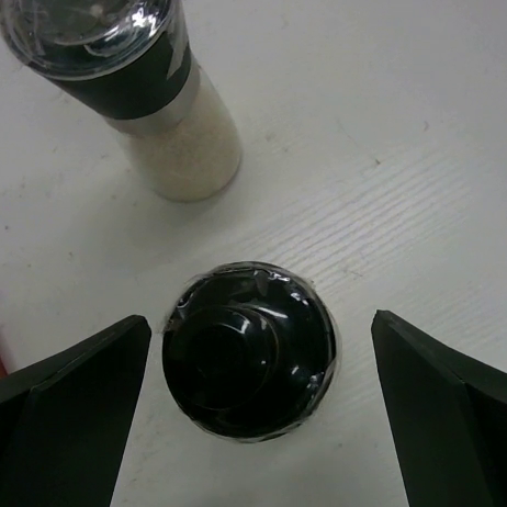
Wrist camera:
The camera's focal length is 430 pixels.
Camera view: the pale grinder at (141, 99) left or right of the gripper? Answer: Left.
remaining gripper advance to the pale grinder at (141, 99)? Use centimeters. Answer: Around 7.0 centimeters.
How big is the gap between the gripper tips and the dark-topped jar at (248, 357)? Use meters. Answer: Around 0.036 meters.
